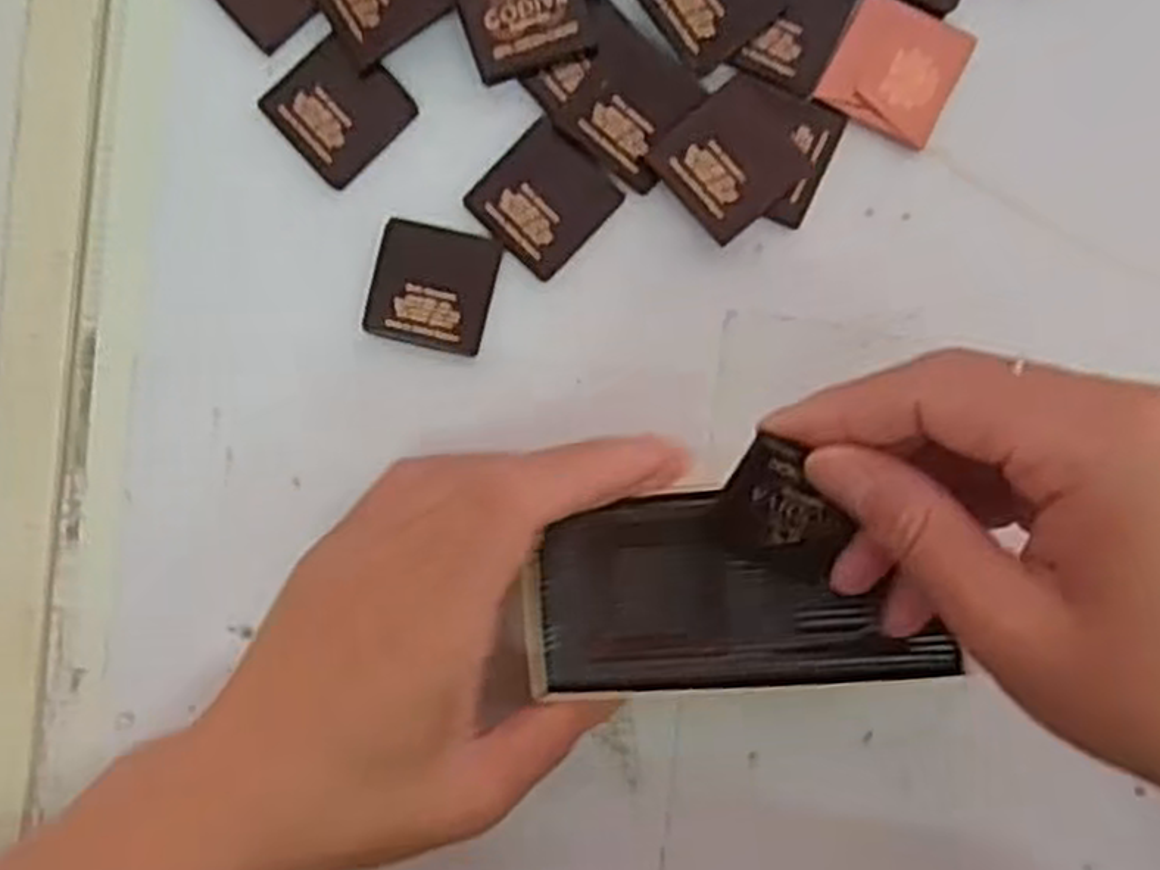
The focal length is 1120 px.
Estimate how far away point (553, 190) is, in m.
0.319
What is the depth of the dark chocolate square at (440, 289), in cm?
32.4
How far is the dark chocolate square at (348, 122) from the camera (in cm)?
32.3
